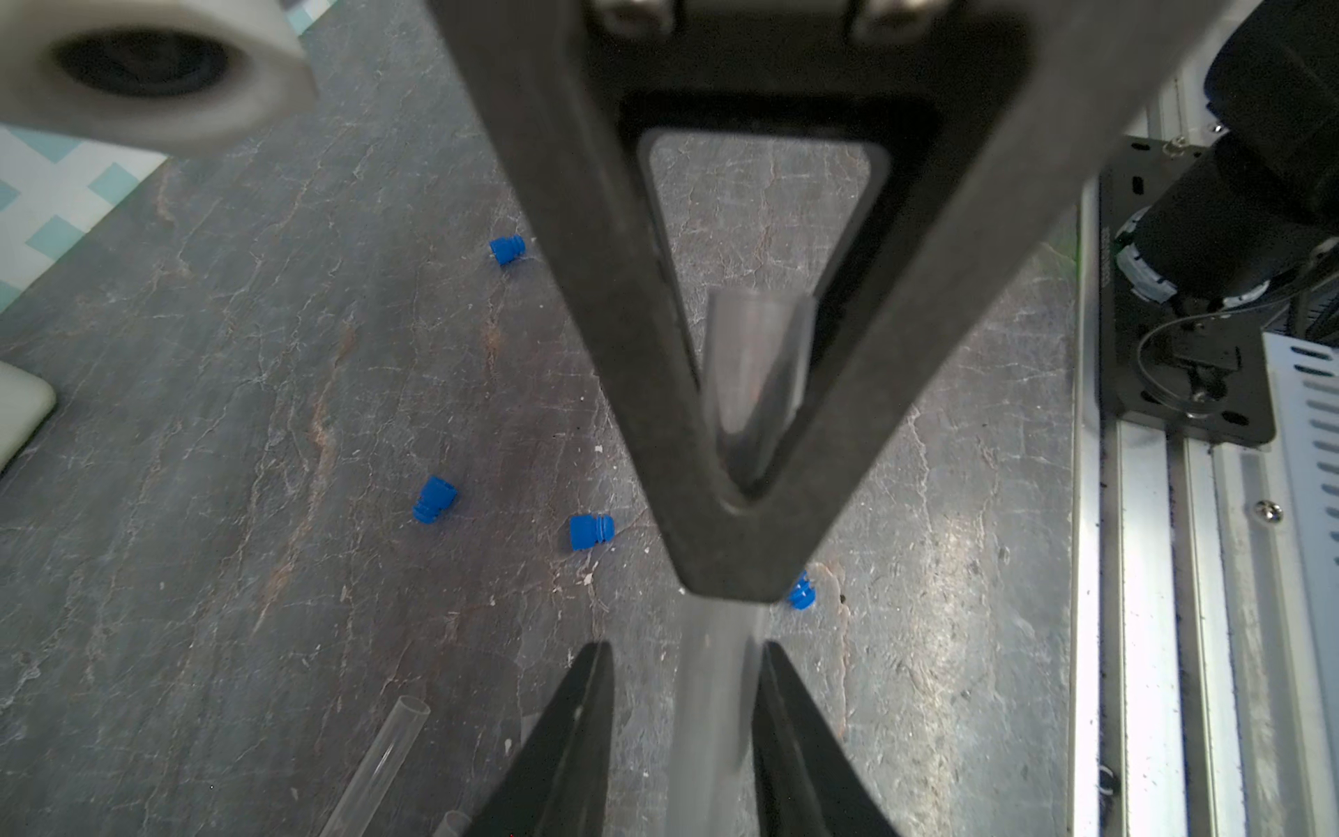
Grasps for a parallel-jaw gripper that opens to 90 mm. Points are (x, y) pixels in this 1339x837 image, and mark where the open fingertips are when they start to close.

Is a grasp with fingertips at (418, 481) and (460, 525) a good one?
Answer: Yes

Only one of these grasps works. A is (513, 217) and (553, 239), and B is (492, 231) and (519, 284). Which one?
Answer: B

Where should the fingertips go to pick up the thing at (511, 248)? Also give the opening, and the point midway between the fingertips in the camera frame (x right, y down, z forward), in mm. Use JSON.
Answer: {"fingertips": [[474, 280], [547, 229]], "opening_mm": 60, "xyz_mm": [-114, -97, 320]}

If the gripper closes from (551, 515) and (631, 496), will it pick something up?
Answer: No

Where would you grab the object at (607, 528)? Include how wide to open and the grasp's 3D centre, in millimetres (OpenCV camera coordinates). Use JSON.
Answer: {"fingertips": [[552, 569], [629, 495]], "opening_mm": 51, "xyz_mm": [-44, 60, 238]}

